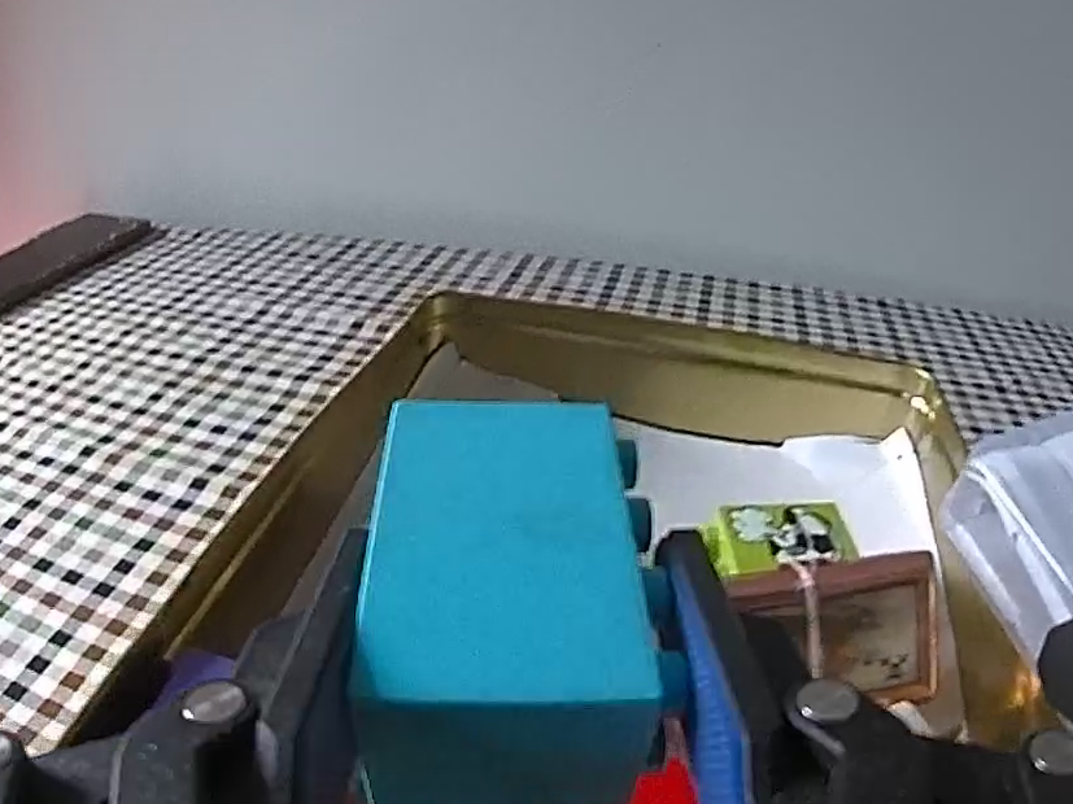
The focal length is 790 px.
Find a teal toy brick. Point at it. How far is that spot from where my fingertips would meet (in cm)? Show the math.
Where the fingertips would meet: pixel (518, 557), depth ~ 13.1 cm
Teal toy brick: pixel (502, 685), depth ~ 8.8 cm
Ahead = object depth - fingertip depth = 8.8 - 13.1 = -4.3 cm
Right of the fingertips ~ -0.2 cm
Down from the fingertips ~ 0.5 cm
Total distance = sqrt(ahead**2 + right**2 + down**2) = sqrt((-4.3)**2 + (-0.2)**2 + 0.5**2) = 4.3 cm
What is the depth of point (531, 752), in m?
0.091
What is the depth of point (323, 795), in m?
0.075
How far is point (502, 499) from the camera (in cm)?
11.3
